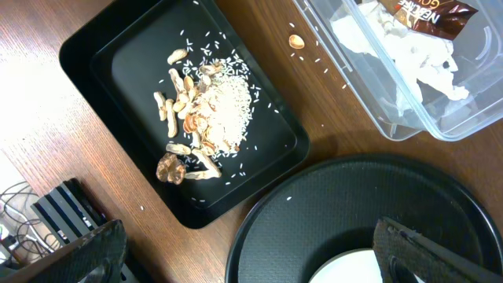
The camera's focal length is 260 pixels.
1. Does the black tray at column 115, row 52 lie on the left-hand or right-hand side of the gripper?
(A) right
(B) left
(B) left
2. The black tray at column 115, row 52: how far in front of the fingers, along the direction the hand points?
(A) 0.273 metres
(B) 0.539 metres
(A) 0.273 metres
